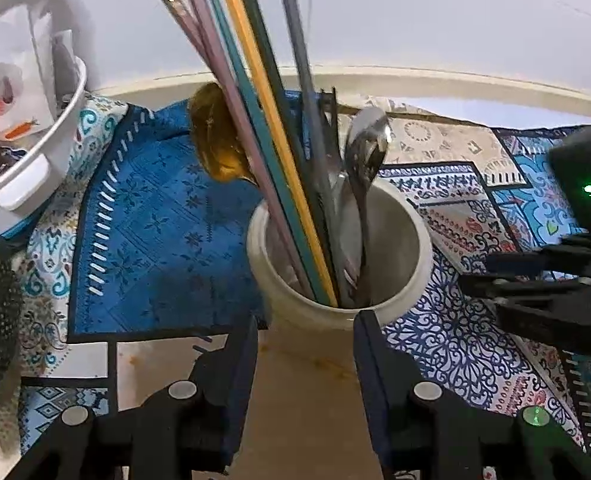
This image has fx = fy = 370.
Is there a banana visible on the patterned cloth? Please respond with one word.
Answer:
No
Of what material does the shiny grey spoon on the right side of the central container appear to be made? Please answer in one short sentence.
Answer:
The spoon appears to be made of metal.
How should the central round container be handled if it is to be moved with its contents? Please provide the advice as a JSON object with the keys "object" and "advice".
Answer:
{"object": "central round container", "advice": "Grip it firmly by its wall, lift it slowly and keep it steady so that the long items inside do not fall out."}
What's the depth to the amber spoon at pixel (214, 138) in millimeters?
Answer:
155 millimetres
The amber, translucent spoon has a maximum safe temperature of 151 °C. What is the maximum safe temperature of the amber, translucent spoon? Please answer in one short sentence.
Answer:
The maximum safe temperature of the spoon is 151 °C.
